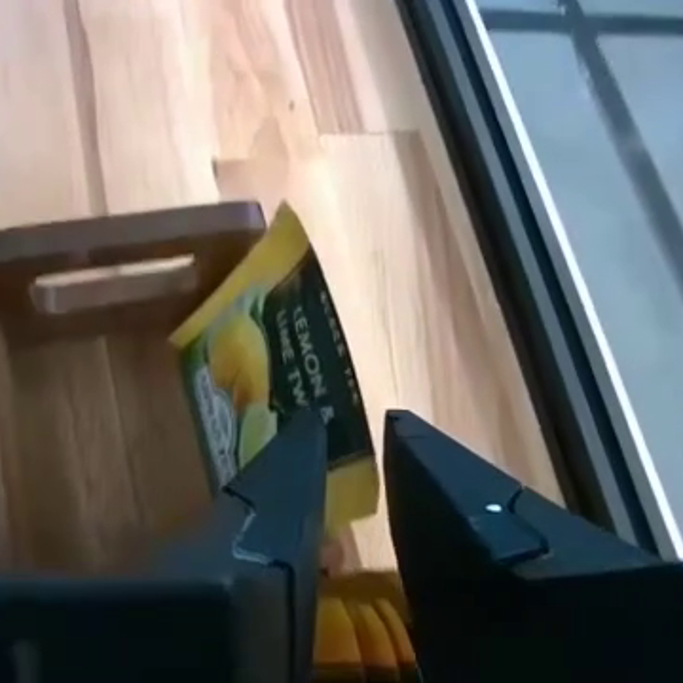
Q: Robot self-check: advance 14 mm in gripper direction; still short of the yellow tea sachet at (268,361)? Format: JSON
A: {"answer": true}
